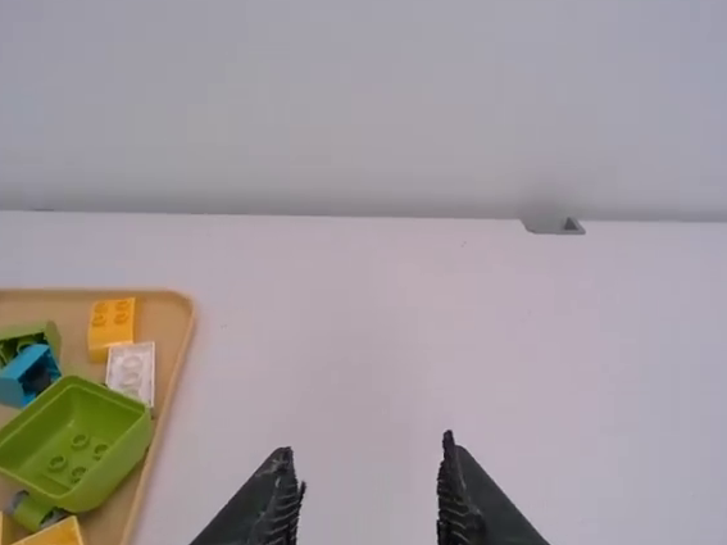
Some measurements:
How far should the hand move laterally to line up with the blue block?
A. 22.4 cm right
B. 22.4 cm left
B. 22.4 cm left
